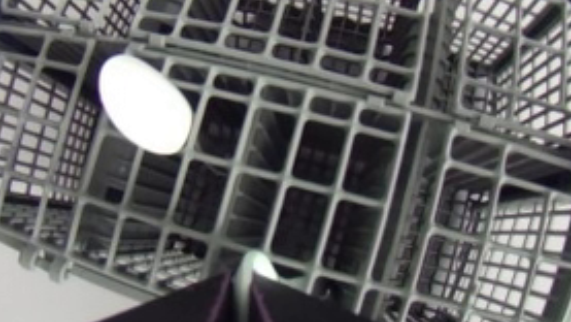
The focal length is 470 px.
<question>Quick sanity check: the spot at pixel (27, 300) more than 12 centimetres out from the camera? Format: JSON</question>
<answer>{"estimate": true}</answer>
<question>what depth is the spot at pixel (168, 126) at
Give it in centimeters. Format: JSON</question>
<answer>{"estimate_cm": 11.7}</answer>
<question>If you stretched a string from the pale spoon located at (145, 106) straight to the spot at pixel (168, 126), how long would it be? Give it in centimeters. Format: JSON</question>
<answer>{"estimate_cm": 0.9}</answer>
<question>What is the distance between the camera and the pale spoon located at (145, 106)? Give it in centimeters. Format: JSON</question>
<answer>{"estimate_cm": 11.2}</answer>
